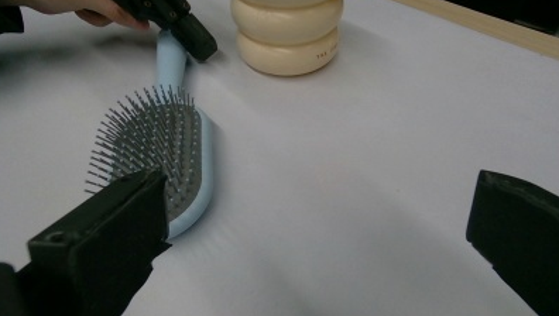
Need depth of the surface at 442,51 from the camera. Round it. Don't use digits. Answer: thirty-one centimetres
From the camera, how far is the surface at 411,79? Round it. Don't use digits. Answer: twenty-eight centimetres
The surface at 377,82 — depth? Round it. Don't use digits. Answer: twenty-eight centimetres
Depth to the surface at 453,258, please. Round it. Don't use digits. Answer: seventeen centimetres
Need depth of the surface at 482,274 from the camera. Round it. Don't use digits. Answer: seventeen centimetres
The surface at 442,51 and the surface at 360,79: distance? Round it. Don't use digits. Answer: ten centimetres
